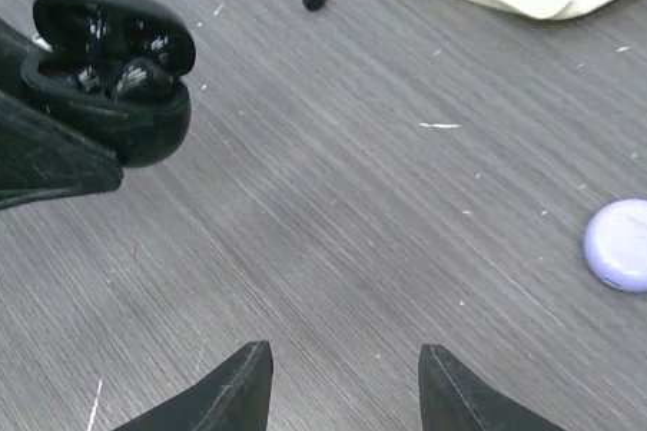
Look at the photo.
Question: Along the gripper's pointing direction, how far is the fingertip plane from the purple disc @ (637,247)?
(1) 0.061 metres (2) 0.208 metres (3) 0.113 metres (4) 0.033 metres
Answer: 3

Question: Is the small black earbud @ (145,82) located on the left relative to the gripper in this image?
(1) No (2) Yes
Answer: 2

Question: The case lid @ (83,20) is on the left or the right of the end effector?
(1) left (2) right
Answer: 1

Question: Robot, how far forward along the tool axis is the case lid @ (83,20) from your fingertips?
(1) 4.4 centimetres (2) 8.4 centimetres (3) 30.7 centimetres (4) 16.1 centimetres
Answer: 2

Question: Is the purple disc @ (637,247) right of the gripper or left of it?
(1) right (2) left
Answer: 1

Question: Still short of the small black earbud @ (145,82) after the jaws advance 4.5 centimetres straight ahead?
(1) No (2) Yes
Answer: 2

